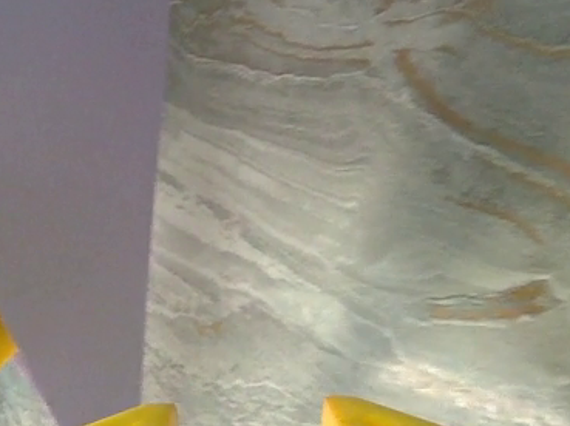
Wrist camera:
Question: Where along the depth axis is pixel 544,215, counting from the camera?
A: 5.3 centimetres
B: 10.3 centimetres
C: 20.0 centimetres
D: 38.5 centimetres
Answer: B

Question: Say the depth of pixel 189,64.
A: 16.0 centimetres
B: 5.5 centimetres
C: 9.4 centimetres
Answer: A

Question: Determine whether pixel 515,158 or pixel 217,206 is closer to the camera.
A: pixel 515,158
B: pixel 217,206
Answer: A

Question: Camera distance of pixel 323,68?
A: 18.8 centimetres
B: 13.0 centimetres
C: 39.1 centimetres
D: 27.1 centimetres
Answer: B

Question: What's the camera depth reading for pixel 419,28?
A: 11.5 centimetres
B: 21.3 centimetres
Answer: A

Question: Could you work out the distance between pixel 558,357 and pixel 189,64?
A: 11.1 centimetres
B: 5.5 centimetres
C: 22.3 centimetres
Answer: A

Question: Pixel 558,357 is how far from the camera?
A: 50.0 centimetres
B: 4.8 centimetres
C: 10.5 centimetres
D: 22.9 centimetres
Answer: C

